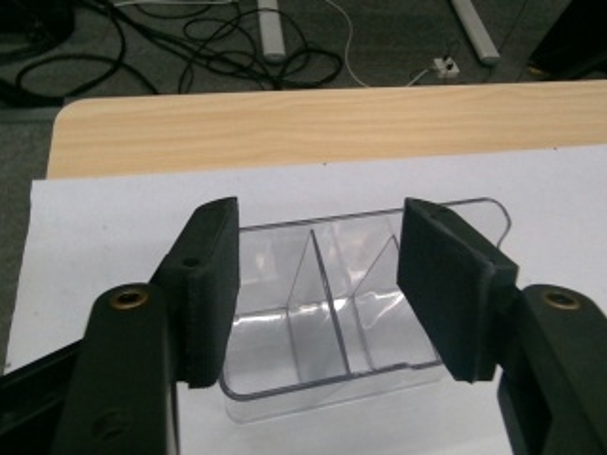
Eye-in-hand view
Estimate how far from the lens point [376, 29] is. About 141 centimetres
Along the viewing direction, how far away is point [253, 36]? About 132 centimetres
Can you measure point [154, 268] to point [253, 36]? About 125 centimetres
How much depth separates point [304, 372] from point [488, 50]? About 115 centimetres
